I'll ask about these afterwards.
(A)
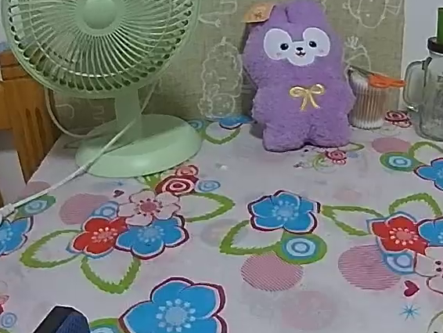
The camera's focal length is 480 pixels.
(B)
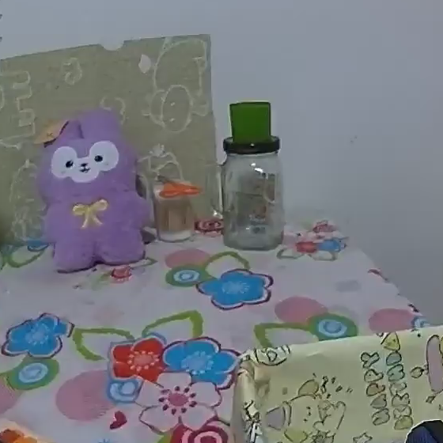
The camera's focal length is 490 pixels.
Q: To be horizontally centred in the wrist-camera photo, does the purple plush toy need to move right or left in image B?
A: right
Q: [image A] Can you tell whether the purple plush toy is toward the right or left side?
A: right
